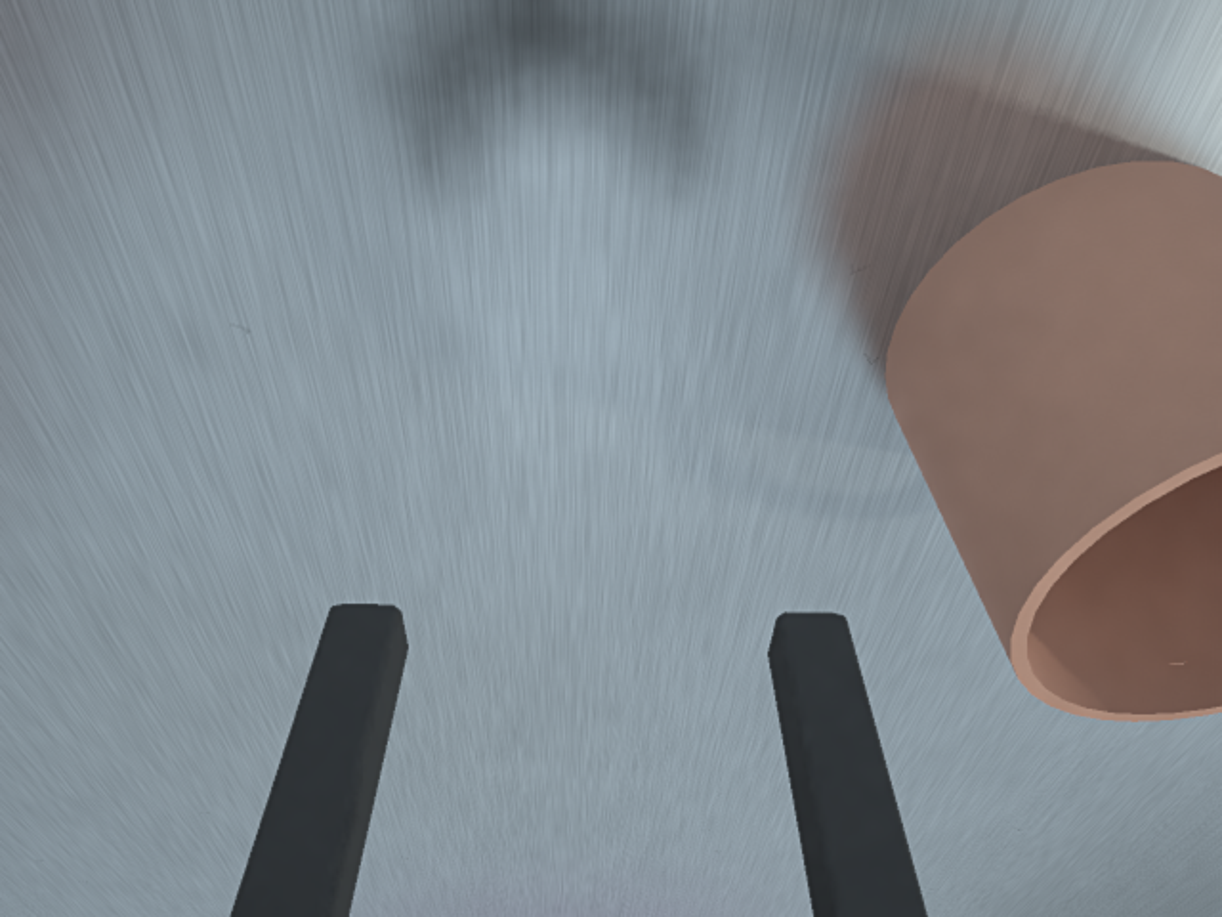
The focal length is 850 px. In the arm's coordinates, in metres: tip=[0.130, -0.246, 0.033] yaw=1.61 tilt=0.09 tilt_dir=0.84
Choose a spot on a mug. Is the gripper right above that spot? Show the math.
Mug: pixel (1079, 430)
Going straight down, the gripper lands at: (573, 330)
Error right in the picture: about 0.086 m
Error up in the picture: about 0.021 m (measured parallel to the ground, though from here the point appears below the landing spot)
Picture right, in the arm's axes = (cos(yaw), sin(yaw)) = (cos(1.61), sin(1.61)) = (-0.039, 0.999)
Picture up, in the arm's axes = (-sin(yaw), cos(yaw)) = (-0.999, -0.039)
Move = error right * picture right + error up * picture up = 0.086 * (-0.039, 0.999) + 0.021 * (-0.999, -0.039) = (-0.024, 0.085) m
Target = tip + move = (0.130, -0.246) + (-0.024, 0.085) = (0.106, -0.161) m
Distance to move = sqrt((-0.024)^2 + 0.085^2) = 0.088 m
Lined up (within 0.02 m)? 0.088 >= 0.02, so no
